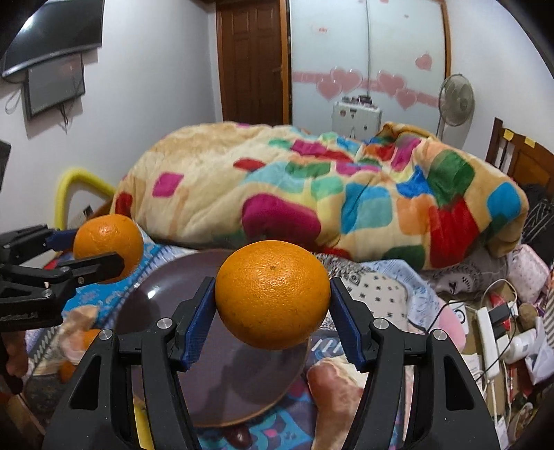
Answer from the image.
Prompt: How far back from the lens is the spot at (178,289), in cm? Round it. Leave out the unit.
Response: 22

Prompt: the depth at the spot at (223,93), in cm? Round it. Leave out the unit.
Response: 225

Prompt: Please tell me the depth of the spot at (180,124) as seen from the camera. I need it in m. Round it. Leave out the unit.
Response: 1.81

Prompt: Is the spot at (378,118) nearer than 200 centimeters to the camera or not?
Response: Yes

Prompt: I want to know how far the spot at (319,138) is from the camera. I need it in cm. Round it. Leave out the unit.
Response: 90

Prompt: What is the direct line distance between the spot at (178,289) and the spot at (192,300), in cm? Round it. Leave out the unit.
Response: 15

